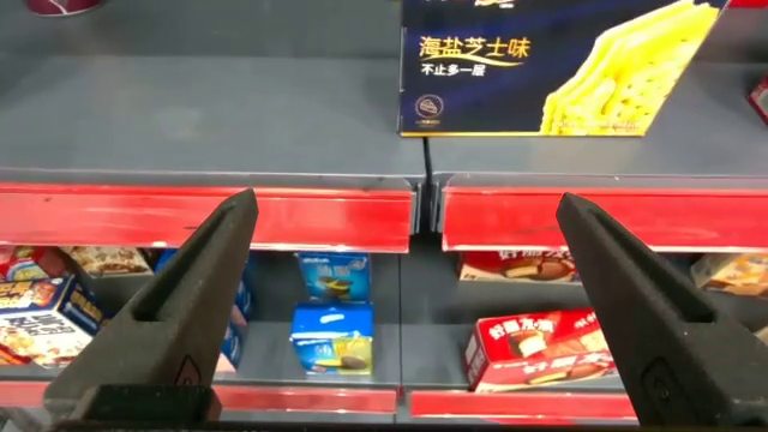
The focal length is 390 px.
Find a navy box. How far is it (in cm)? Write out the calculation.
Location: (552, 66)
Edges: (400, 68), (687, 68)
Size in the image = 687 − 400 = 287 px
Actual size ≈ 15.6 cm
Distance from the camera = focal length × actual size ÷ size in the image = 390 × 15.6 ÷ 287 = 21.2 cm
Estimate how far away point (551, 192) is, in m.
0.220
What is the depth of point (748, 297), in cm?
63.0
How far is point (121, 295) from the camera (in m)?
0.635
